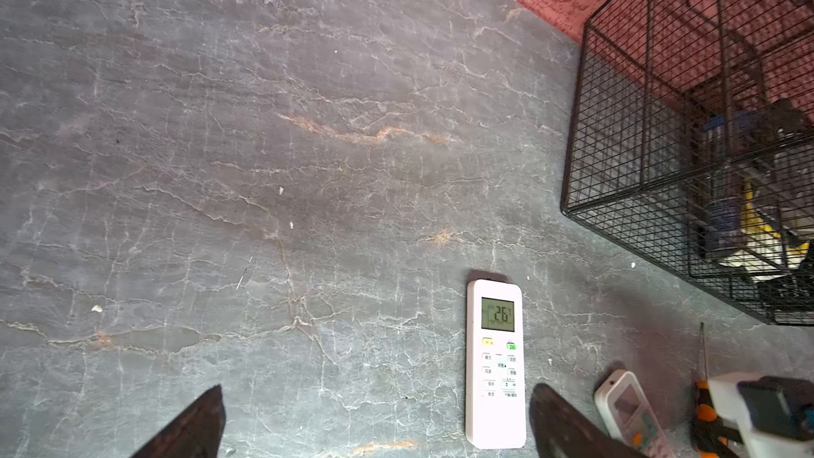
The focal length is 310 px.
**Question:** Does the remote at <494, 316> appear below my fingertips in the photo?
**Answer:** No.

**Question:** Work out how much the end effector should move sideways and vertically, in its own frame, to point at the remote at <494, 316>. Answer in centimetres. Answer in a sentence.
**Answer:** The sideways and vertical offset from the gripper's axis to the remote at <494, 316> is 11.2 centimetres to the right and 10.9 centimetres down.

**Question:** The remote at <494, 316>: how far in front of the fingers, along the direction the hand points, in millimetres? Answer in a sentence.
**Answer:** Projected onto the approach axis, the distance from the fingertips to the remote at <494, 316> comes to 159 millimetres.

